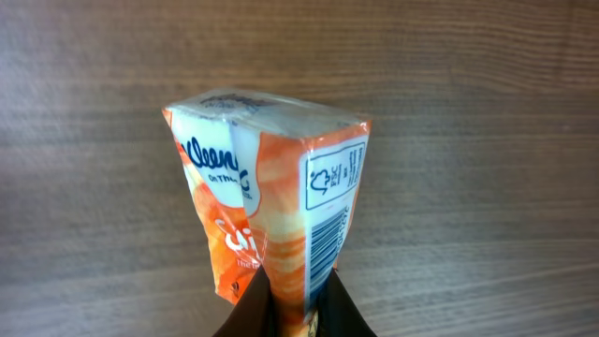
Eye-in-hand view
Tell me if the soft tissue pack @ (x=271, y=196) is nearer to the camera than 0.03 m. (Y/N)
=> N
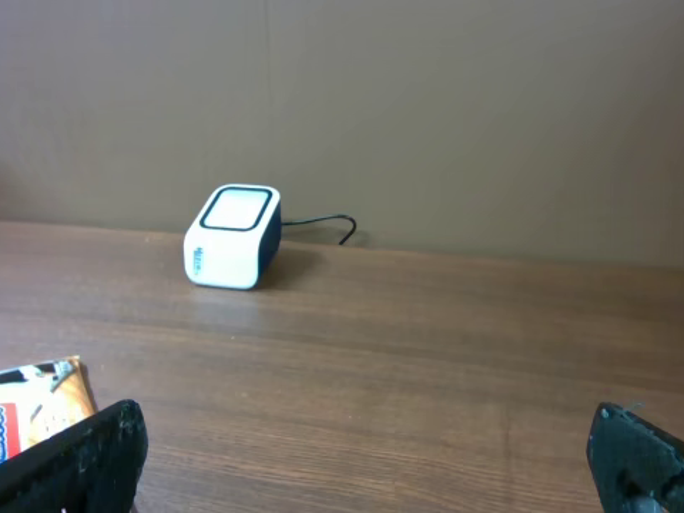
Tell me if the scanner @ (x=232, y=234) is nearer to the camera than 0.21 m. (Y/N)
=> N
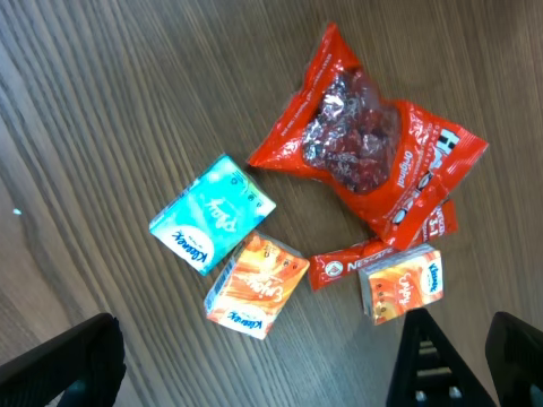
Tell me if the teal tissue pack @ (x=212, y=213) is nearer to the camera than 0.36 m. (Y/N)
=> Y
